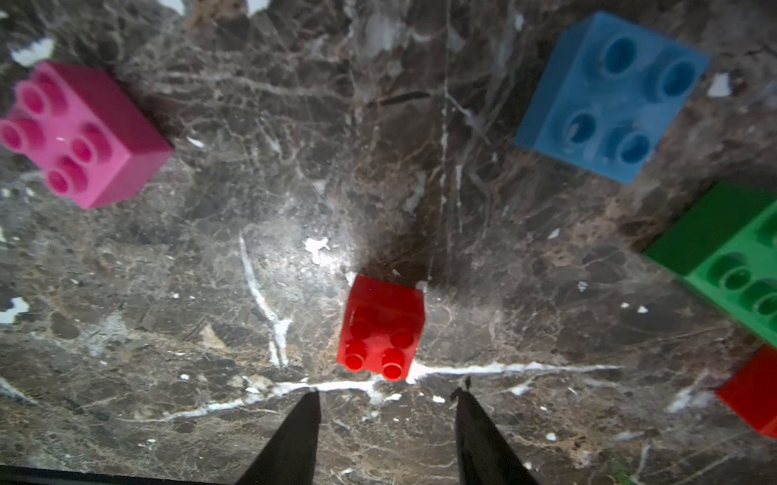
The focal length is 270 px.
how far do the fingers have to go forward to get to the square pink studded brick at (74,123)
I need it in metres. 0.031
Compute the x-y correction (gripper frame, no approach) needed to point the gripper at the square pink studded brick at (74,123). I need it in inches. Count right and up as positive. (-3.9, 3.3)
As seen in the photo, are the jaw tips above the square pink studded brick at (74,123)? no
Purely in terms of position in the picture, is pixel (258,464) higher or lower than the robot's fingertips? lower
